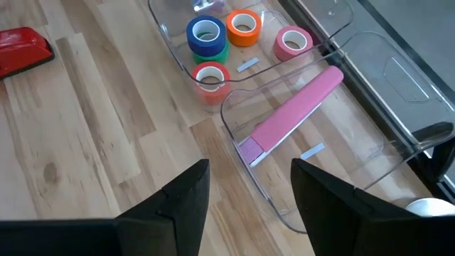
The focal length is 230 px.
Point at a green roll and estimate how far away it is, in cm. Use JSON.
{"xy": [220, 57], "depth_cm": 38.0}
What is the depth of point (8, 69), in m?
0.351
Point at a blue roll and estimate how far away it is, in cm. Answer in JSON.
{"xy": [206, 25], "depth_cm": 36.5}
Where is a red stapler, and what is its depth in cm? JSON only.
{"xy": [25, 49], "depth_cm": 34.4}
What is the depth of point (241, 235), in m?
0.308
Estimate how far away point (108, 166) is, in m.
0.327
